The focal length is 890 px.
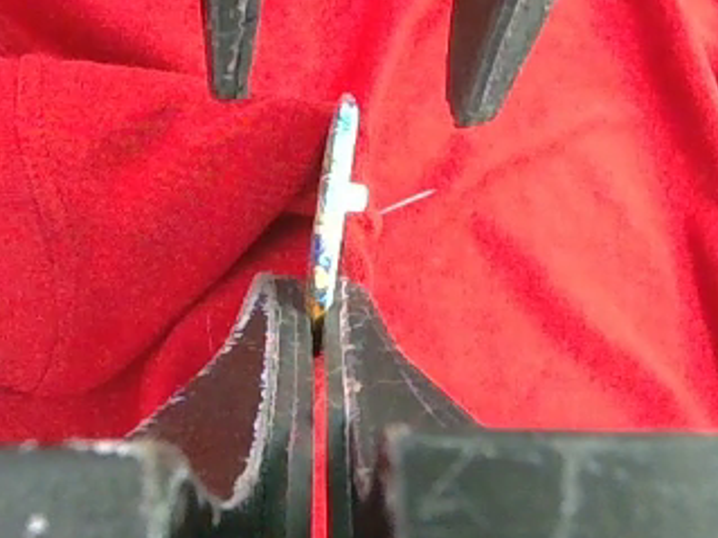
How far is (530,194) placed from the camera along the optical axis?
0.325m

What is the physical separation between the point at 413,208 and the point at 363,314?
180 millimetres

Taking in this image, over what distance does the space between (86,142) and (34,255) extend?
0.031 m

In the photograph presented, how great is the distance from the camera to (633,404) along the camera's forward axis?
12.58 inches

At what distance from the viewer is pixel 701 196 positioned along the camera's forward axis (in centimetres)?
35.0

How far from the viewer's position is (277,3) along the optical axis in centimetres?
30.1

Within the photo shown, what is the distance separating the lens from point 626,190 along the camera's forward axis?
0.344 meters

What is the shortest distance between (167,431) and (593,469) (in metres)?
0.057

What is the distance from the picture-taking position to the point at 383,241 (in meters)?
0.297

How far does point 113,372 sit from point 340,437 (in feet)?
0.500

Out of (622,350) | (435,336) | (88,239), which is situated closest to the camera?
(88,239)

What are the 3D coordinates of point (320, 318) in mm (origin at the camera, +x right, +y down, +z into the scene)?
(-6, 7, 130)

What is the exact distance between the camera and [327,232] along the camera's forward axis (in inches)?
5.10

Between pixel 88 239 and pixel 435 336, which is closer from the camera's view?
pixel 88 239

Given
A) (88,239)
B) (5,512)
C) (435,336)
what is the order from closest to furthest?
(5,512) < (88,239) < (435,336)

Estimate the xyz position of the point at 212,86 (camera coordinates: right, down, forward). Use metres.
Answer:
(-0.024, -0.030, 0.141)

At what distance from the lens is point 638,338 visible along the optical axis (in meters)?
0.325

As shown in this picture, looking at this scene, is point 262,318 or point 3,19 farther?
point 3,19

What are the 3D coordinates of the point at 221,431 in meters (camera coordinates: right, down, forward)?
(-0.013, 0.015, 0.086)

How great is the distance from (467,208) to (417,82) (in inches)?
1.94

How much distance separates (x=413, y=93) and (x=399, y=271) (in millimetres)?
67

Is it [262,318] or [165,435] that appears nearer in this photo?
[165,435]

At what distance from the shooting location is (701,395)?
334mm
